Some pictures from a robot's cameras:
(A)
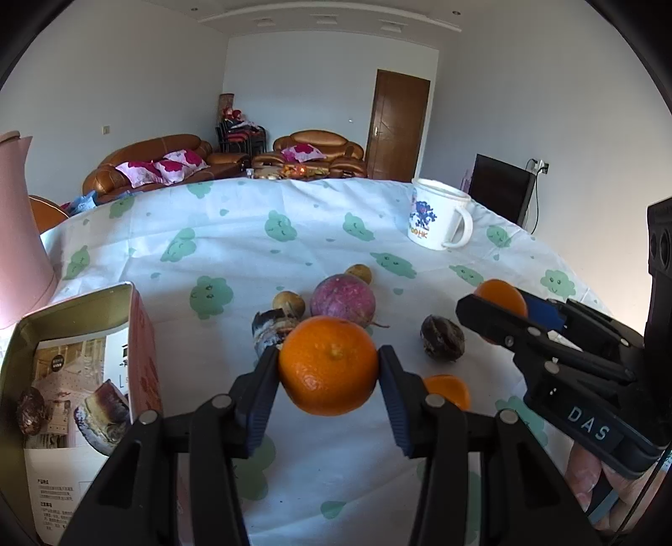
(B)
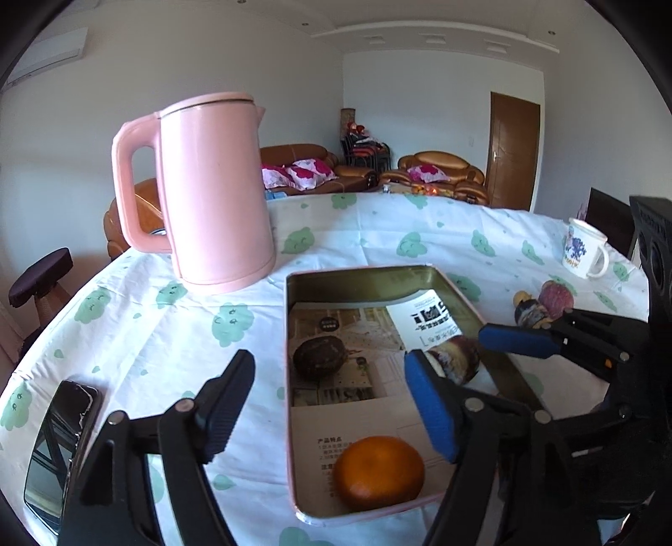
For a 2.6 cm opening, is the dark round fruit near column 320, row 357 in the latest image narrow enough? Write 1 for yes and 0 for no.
0
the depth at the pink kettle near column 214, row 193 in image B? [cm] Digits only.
24.0
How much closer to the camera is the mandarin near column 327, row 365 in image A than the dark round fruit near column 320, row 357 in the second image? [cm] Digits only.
7.8
